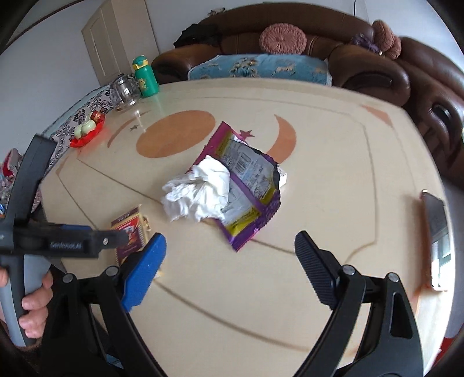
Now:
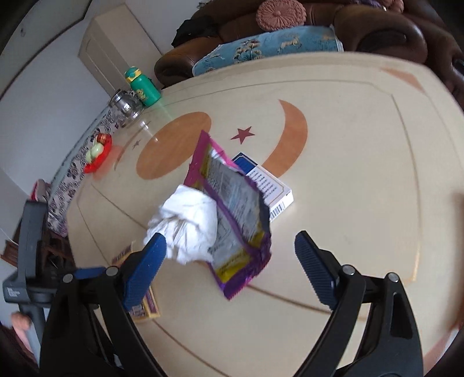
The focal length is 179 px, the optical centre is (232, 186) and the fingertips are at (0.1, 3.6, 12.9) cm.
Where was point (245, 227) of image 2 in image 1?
[258, 189]
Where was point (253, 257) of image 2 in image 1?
[262, 213]
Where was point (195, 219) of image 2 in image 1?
[215, 183]
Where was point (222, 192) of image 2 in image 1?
[237, 167]
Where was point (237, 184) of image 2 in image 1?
[254, 160]
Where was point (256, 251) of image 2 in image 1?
[265, 207]
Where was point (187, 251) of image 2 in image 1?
[206, 207]
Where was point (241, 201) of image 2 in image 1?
[256, 172]
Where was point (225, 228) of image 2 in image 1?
[235, 195]
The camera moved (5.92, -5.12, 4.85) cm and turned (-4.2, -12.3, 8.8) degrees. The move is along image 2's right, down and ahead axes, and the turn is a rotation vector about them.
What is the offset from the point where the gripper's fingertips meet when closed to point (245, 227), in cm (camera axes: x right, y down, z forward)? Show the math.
In image 1: (258, 189)
Lens distortion: small
Corrected for the turn = (258, 189) rotated by (4.2, 12.3, -8.8) degrees = (298, 168)
Parallax in y = 168 - 227 = -59 px
Pixels from centre = 168 - 186 = -18 px
Depth = (focal length * move down - pixels from centre * move ahead) / parallax = (179 * (-5.12) - (-18) * 4.85) / (-59) = (-916.48 - (-87.3)) / (-59) = -829.18 / (-59) = 14.1 cm
Right of the camera = (x - centre x) * depth / focal length = (245 - 232) * 14.1 / 179 = 1.0 cm
Down from the camera = (y - centre y) * depth / focal length = (227 - 186) * 14.1 / 179 = 3.2 cm
Offset = (right, down, depth) - fingertips = (1.0, 3.2, 14.1) - (0.1, 3.6, 12.9) = (0.9, -0.4, 1.2) cm
Between the fingers? maybe
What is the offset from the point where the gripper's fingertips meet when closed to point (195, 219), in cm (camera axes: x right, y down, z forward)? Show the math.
In image 1: (215, 183)
Lens distortion: small
Corrected for the turn = (215, 183) rotated by (4.2, 12.3, -8.8) degrees = (252, 170)
Parallax in x = 252 - 195 = 57 px
Pixels from centre = 252 - 232 = 20 px
Depth = (focal length * move right - pixels from centre * move ahead) / parallax = (179 * 5.92 - 20 * 4.85) / 57 = (1059.68 - 97) / 57 = 962.68 / 57 = 16.9 cm
Right of the camera = (x - centre x) * depth / focal length = (195 - 232) * 16.9 / 179 = -3.5 cm
Down from the camera = (y - centre y) * depth / focal length = (219 - 186) * 16.9 / 179 = 3.1 cm
Offset = (right, down, depth) - fingertips = (-3.5, 3.1, 16.9) - (0.1, 3.6, 12.9) = (-3.6, -0.5, 4.0) cm
Between the fingers? no
